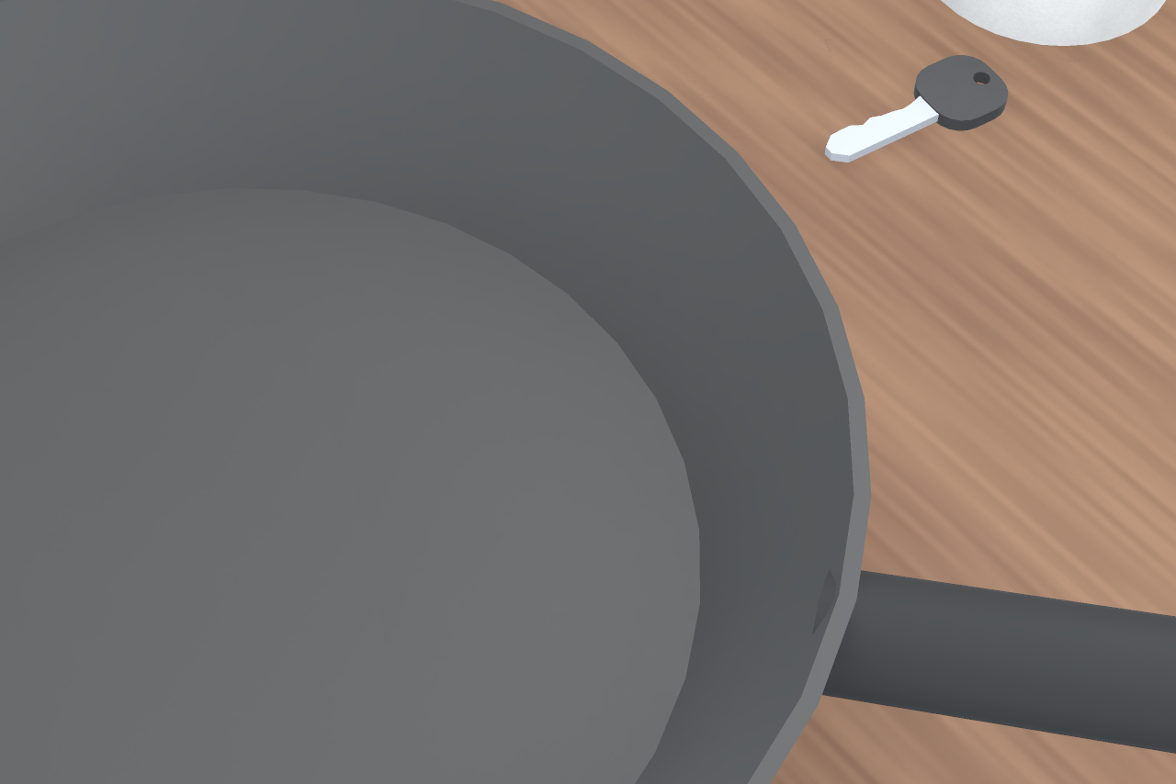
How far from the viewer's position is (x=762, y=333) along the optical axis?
39.7 centimetres

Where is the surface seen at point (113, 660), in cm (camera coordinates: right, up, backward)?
(-8.7, -4.9, -38.5)

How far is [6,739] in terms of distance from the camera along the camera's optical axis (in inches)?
14.75

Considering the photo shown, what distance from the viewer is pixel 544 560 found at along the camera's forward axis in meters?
0.40

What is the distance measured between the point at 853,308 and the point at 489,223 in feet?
0.26

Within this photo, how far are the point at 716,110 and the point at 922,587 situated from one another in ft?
0.53

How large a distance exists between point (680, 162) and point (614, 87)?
2.2 centimetres

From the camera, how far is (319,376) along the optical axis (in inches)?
16.69

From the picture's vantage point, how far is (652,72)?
0.48 metres

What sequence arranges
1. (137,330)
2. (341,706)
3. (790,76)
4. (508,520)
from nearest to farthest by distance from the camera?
1. (341,706)
2. (508,520)
3. (137,330)
4. (790,76)

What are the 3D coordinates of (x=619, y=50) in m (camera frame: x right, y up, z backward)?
(0.007, 0.079, -0.486)

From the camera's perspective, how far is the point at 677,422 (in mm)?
416

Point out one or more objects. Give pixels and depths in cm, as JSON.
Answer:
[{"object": "key", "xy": [934, 102], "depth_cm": 47.3}]

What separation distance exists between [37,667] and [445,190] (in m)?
0.13

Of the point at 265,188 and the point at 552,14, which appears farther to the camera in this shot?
the point at 552,14

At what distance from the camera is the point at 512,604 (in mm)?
393

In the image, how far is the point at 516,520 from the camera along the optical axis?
0.40 meters

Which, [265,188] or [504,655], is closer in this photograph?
[504,655]
